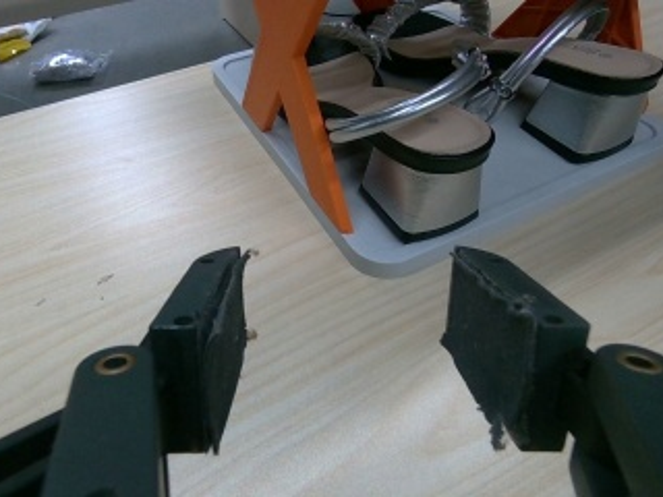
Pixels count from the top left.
**Can you tell how far the rack at <537, 187> is from the camera?**
Looks like 270 mm.

**How far is it from the rack at <537, 187> over to point <152, 297>?**
I'd say 226 mm.

**Depth estimate for point <533, 145>, please.**
Somewhere near 295 mm.

**What's the distance from my viewpoint to point <429, 40>?**
It's roughly 365 mm from the lens.

**What's the straight distance from point <392, 189> over to point <212, 56>?**
They're about 1823 mm apart.

**Tell me the distance from the viewpoint to point <392, 189>.**
About 230 mm from the camera.

**What's the as-the-crow-flies distance from point <429, 40> to point <533, 145>?**
Around 134 mm, point to point.

